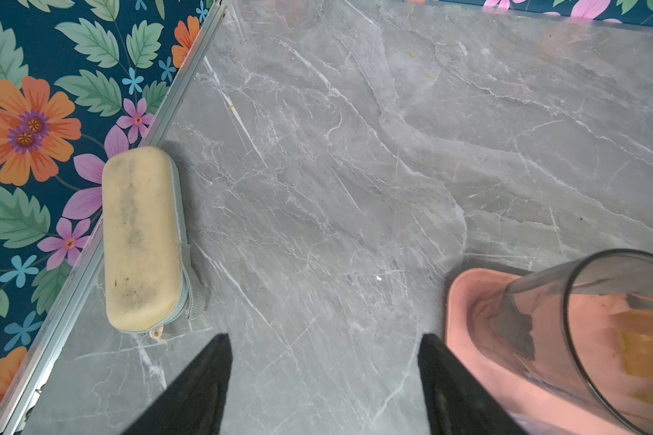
The distance from the fingertips to the cream oblong case seen at (142,239) is 24 cm.
